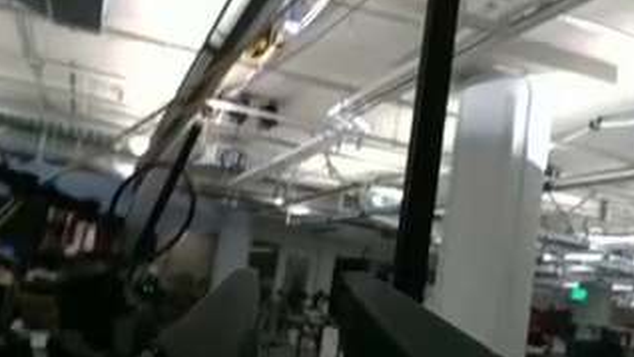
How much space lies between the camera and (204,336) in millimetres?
78

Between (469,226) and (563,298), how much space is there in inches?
72.55

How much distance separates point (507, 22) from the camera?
3614mm

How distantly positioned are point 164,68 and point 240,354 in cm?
505.3

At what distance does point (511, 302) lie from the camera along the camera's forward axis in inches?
153.14

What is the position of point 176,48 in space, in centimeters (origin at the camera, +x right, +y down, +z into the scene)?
(-101.7, -93.0, 456.3)

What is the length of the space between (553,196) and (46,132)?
13.657 feet

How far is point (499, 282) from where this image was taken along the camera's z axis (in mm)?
3854

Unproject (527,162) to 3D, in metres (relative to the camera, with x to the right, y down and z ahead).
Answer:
(1.249, -0.095, 4.054)

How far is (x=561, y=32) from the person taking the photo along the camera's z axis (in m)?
3.88

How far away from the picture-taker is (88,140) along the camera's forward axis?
5049 mm

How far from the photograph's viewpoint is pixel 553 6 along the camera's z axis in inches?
132.49

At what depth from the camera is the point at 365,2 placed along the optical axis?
373.3 centimetres

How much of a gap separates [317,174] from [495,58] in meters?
1.75

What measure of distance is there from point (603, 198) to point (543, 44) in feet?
6.76

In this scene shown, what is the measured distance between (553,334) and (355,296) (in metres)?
5.67

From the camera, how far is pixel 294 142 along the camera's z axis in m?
5.28

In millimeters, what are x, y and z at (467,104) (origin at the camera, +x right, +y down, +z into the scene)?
(953, -475, 4306)
